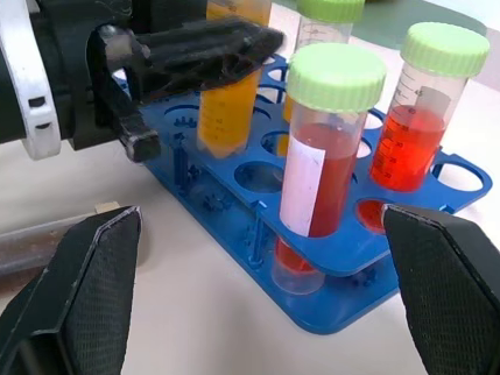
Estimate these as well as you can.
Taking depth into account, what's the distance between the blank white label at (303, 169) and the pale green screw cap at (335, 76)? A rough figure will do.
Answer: 4 cm
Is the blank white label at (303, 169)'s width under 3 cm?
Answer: yes
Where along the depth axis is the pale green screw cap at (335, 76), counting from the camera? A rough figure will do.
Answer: 15 cm
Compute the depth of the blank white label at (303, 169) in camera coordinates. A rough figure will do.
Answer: 17 cm
